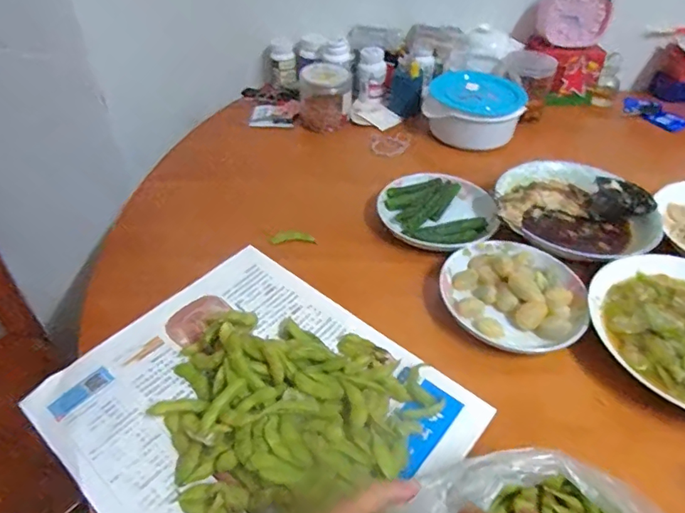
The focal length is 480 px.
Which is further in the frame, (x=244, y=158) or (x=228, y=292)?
(x=244, y=158)

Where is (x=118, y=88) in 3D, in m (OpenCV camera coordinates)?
(-0.395, -0.298, 0.856)

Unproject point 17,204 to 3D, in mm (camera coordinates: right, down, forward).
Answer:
(-611, -99, 925)

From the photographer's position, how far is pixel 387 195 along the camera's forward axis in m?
0.651

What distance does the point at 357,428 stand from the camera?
39.3 cm

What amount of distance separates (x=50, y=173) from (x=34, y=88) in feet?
0.641

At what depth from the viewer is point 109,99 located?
2.843ft

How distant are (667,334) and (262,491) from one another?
41.4 cm

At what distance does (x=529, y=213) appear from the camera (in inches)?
24.60

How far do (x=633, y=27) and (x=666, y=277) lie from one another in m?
0.683

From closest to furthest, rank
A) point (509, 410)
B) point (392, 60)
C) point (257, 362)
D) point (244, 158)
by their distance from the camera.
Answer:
point (257, 362) → point (509, 410) → point (244, 158) → point (392, 60)

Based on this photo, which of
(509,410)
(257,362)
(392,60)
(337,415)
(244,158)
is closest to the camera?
(337,415)

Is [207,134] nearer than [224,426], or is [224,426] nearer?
[224,426]

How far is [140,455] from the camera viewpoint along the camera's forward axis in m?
0.416

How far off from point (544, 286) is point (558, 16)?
0.581 m

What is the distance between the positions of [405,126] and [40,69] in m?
0.578

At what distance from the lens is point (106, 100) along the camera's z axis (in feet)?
2.837

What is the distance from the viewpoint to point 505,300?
51.2 cm

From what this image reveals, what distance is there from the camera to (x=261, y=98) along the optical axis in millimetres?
908

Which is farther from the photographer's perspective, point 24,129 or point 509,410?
point 24,129

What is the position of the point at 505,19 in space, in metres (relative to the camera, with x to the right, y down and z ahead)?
(0.360, -0.526, 1.045)

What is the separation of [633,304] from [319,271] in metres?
0.385

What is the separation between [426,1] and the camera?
1028 millimetres
